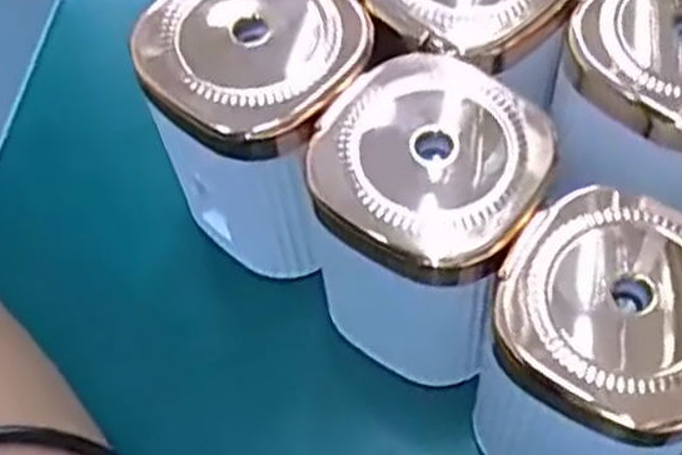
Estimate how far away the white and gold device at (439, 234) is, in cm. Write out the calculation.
Endpoints: (428, 53), (428, 387)
Real size ~ 8.8 cm
Size in pixels = 387 - 53 = 334 px
Focal length ~ 940 px
Distance = focal length * real size / size in pixels = 940 * 8.8 / 334 = 24.8 cm
